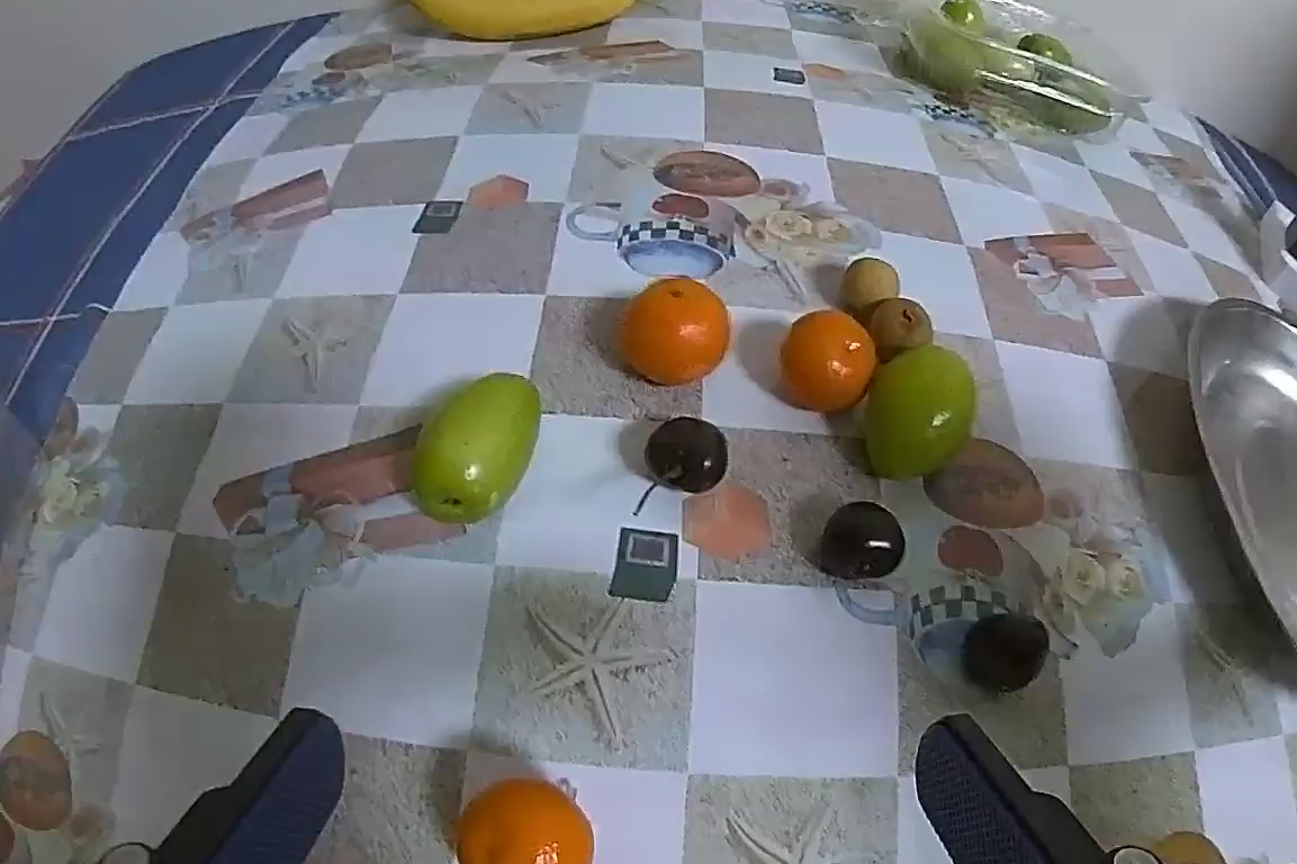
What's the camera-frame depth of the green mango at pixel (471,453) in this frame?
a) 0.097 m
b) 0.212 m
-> b)
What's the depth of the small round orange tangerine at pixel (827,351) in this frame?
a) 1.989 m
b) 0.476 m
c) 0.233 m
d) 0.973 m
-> c)
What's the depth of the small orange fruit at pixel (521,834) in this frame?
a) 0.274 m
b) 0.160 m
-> b)
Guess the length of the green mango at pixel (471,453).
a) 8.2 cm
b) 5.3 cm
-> b)
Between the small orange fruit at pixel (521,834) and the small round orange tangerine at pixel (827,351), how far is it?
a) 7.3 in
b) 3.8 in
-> a)
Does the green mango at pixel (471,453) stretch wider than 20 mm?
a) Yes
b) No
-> a)
